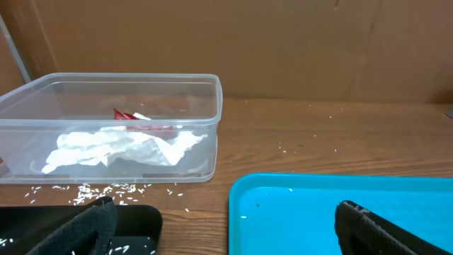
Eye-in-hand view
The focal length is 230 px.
The gripper-frame move from the fingertips to the black tray at [23, 219] is 217 millimetres left, 120 millimetres down and 103 millimetres forward.
